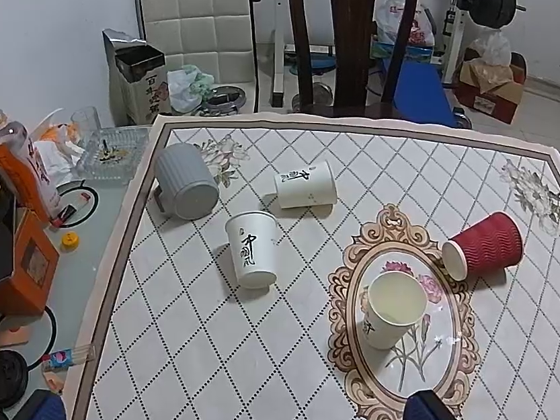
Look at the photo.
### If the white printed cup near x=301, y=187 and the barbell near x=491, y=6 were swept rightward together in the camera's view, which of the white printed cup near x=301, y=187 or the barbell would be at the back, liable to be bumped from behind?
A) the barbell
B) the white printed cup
B

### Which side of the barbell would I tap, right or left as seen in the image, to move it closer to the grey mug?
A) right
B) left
A

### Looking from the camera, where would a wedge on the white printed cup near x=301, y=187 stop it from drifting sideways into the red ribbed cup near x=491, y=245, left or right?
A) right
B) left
A

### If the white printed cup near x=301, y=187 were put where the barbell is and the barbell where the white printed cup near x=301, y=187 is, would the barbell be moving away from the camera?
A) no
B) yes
A

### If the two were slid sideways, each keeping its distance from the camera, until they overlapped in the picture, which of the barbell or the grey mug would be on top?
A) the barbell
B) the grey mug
B

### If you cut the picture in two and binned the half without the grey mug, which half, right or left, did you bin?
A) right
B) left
A

